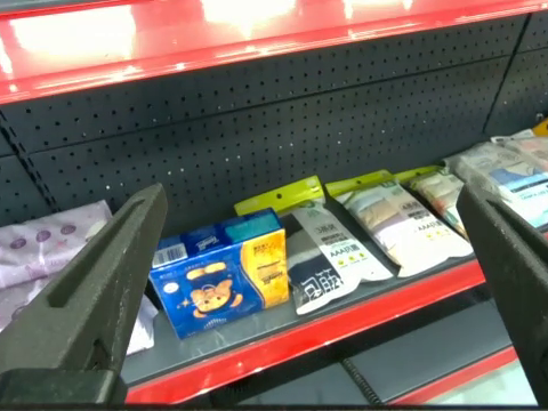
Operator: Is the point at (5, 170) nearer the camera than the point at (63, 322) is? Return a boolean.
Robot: false
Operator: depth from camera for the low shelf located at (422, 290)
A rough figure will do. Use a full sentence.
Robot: The low shelf located at (422, 290) has a depth from the camera of 550 mm.
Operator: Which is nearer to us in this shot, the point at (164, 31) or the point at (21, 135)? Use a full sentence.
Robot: In the comparison between the point at (164, 31) and the point at (21, 135), the closer to the camera is the point at (164, 31).
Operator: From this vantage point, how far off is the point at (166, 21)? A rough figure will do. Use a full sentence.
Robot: The camera is separated from the point at (166, 21) by 204 mm.
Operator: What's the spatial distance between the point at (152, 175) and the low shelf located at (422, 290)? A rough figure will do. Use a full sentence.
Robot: distance from the point at (152, 175) to the low shelf located at (422, 290) is roughly 447 mm
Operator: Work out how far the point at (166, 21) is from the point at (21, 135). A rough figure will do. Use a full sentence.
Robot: The point at (166, 21) and the point at (21, 135) are 396 mm apart.
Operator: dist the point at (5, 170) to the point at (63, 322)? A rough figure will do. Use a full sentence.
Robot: The distance of the point at (5, 170) from the point at (63, 322) is about 551 mm.
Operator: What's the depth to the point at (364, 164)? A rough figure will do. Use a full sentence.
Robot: The camera sees the point at (364, 164) at a depth of 720 mm.
